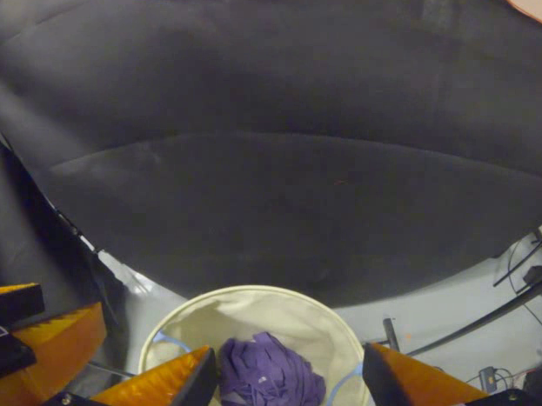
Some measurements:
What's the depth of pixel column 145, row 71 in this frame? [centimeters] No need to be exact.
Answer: 34 centimeters
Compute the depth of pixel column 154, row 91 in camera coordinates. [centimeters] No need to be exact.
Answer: 36 centimeters
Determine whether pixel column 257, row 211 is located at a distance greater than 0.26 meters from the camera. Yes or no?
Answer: yes
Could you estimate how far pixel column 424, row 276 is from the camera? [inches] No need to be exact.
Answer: 27 inches
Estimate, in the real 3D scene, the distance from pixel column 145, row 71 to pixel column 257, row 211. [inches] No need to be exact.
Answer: 13 inches
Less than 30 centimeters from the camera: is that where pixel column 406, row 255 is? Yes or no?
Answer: no
